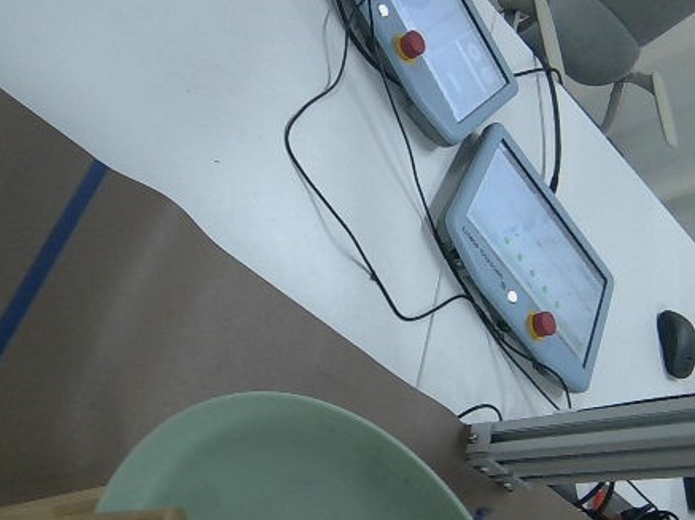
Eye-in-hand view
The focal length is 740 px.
Query: Is it the case that the spot at pixel [614, 314] lies farther from the camera than the spot at pixel [16, 118]? Yes or no?
Result: Yes.
Query: Which is nearer to us in this shot, the spot at pixel [89, 209] or the spot at pixel [3, 27]?
Result: The spot at pixel [89, 209].
Query: The spot at pixel [89, 209] is how far from the spot at pixel [272, 404]?
Result: 8.5 inches.
Query: How far from the camera would you say the spot at pixel [309, 191] is?
Result: 28.6 inches.
